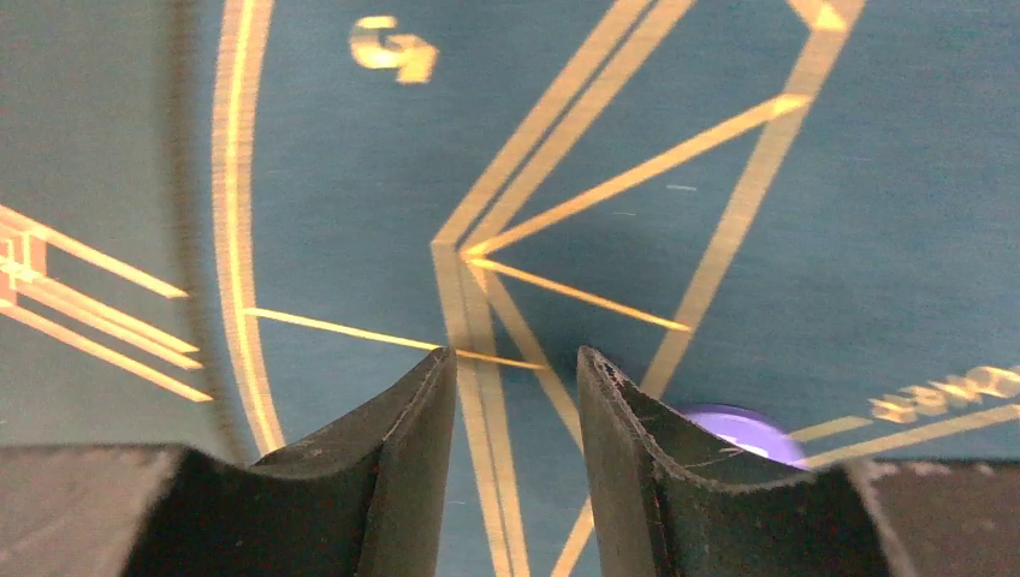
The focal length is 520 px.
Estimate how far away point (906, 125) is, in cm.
11.2
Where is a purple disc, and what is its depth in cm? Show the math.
Location: (734, 423)
Opposite edges: (696, 405), (805, 457)
Apparent size = √((805 - 696)² + (457 - 405)²) = 121 px
True size ≈ 3.6 cm
Depth = focal length × true size / apparent size = 520 × 3.6 / 121 = 15.5 cm
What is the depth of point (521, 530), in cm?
18.4
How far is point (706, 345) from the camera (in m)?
0.14
